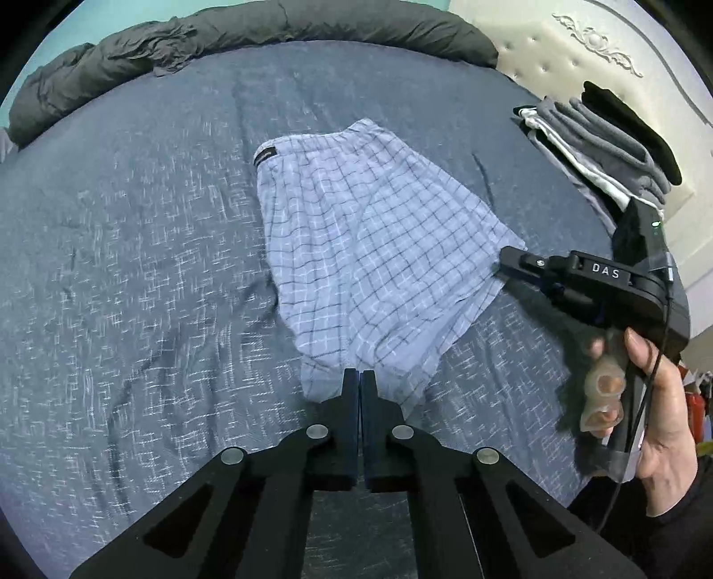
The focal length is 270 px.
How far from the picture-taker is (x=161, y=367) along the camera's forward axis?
0.151m

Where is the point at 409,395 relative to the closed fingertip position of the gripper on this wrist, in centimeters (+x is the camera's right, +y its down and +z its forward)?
(3.0, 2.0, 3.5)

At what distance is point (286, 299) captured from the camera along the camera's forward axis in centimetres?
18.3

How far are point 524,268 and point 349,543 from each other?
0.236 metres

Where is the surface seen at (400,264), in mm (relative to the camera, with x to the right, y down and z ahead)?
(30, -32, 211)

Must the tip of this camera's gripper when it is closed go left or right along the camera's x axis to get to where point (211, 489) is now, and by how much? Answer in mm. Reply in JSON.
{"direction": "left", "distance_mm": 38}

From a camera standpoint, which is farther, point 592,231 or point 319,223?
point 592,231

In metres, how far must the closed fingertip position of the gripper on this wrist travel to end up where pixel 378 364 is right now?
0.041

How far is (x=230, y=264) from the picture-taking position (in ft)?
0.612

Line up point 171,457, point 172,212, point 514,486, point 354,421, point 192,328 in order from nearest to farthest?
1. point 514,486
2. point 354,421
3. point 171,457
4. point 192,328
5. point 172,212

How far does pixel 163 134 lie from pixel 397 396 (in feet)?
1.300

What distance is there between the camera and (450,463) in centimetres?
6.5

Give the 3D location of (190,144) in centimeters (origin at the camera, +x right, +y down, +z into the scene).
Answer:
(-19.4, -18.6, 23.4)

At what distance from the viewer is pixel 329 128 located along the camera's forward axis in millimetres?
285

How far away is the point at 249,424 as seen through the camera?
0.503ft

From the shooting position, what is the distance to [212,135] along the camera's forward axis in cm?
24.6

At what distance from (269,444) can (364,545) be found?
0.090 meters

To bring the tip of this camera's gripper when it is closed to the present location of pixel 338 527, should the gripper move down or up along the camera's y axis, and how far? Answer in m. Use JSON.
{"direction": "down", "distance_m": 0.098}

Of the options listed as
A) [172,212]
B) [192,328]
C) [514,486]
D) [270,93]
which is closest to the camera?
[514,486]

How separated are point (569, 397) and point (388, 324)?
0.599 ft

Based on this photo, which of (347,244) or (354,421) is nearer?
(354,421)

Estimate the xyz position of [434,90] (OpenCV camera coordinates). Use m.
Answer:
(0.155, -0.454, 0.439)

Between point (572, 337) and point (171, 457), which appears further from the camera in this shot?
point (572, 337)

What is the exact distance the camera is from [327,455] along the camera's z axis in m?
0.073

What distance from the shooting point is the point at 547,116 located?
370 millimetres

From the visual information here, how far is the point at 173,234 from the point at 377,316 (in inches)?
6.93

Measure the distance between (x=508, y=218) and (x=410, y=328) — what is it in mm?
201
